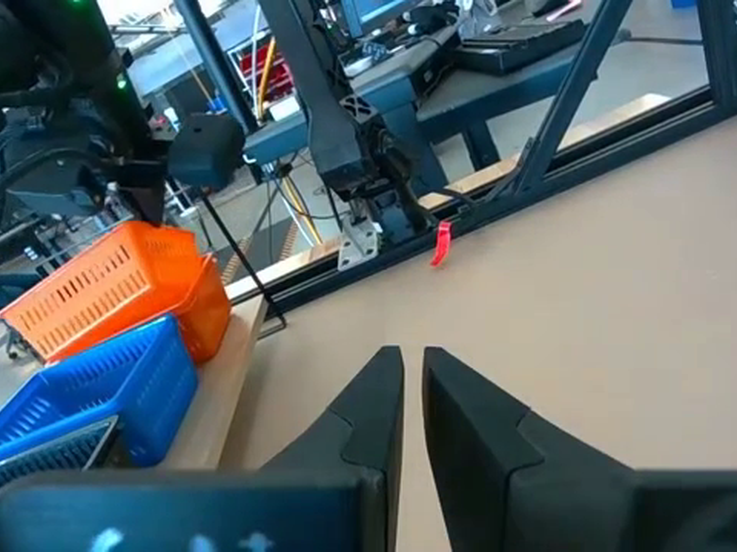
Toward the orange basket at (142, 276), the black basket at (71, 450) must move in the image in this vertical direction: up.
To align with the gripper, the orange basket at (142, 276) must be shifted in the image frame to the right.
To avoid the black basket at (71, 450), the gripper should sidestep right.
